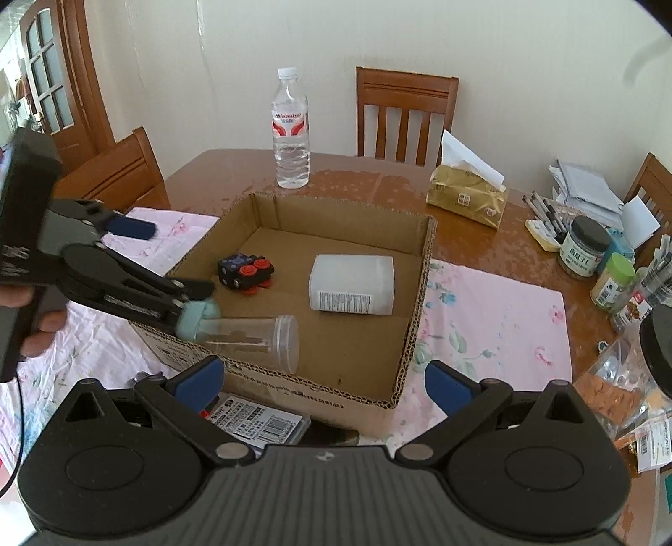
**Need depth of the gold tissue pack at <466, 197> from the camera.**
0.449 m

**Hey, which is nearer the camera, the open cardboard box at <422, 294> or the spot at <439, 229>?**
the open cardboard box at <422, 294>

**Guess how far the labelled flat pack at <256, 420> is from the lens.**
0.243 m

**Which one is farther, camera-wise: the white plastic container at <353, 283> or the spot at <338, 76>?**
the spot at <338, 76>

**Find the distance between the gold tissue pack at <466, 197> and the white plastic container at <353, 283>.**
0.285 m

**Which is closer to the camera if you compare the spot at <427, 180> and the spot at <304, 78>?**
the spot at <427, 180>

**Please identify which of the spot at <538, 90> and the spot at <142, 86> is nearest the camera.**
the spot at <538, 90>

